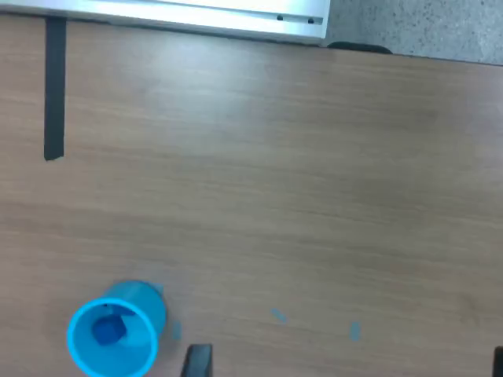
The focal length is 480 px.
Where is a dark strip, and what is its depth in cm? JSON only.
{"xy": [54, 88], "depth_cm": 54.6}
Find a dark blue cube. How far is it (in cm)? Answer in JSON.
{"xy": [108, 331], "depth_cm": 56.3}
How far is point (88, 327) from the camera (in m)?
0.560
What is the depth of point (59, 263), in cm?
58.7
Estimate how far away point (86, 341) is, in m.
0.551
